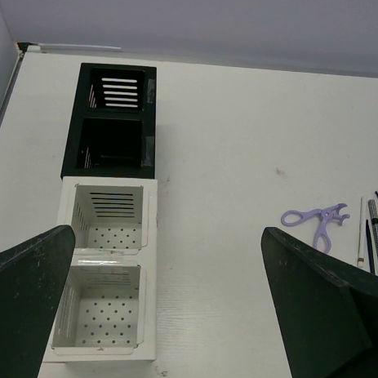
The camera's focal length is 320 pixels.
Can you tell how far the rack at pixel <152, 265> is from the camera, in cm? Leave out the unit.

31.6

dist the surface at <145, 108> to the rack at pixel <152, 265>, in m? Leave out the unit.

0.208

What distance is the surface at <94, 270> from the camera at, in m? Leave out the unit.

0.318

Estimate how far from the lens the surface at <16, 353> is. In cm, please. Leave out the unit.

9.6

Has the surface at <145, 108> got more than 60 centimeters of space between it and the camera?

no

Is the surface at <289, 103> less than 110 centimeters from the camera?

yes

